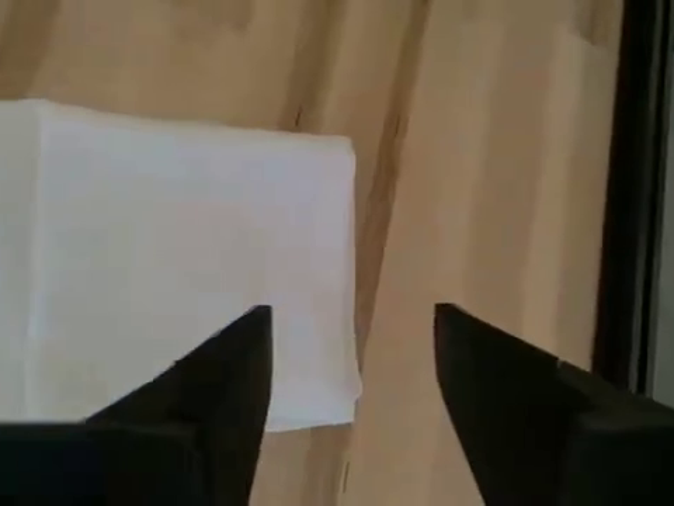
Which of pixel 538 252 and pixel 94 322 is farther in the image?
pixel 538 252

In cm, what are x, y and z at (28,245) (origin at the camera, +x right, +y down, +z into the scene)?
(-10.6, -0.3, 14.9)

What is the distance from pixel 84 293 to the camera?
0.508 feet

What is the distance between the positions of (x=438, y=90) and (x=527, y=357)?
0.183 m

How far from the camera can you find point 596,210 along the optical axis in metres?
0.266

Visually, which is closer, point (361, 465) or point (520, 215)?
point (361, 465)

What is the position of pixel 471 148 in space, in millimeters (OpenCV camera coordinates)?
(67, -53, 235)

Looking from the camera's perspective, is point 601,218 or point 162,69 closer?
point 162,69

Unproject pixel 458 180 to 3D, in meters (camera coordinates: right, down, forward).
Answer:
(0.059, -0.036, 0.229)

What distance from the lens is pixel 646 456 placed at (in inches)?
1.96

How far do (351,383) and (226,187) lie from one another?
0.096m

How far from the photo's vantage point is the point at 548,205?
0.826ft

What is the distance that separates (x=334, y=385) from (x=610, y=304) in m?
0.170

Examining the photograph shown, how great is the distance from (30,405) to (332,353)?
0.362ft

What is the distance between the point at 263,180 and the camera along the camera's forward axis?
0.615ft

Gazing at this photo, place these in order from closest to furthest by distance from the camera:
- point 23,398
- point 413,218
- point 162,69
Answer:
1. point 23,398
2. point 162,69
3. point 413,218

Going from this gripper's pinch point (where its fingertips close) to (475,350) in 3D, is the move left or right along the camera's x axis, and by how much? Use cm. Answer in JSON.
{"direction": "right", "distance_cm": 2.2}

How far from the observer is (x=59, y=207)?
6.09 inches

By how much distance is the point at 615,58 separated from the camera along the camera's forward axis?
29.0 centimetres

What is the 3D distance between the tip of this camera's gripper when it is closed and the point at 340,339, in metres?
0.085

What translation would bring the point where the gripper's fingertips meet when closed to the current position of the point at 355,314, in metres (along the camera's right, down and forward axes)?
(0.004, 0.008, 0.088)

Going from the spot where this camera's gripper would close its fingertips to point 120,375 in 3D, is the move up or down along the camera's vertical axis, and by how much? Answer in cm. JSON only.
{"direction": "down", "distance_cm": 2.5}

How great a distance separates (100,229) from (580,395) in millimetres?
154

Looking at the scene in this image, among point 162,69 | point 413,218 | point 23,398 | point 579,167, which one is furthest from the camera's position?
point 579,167

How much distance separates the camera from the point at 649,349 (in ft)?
0.837

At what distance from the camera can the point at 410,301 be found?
0.689 feet
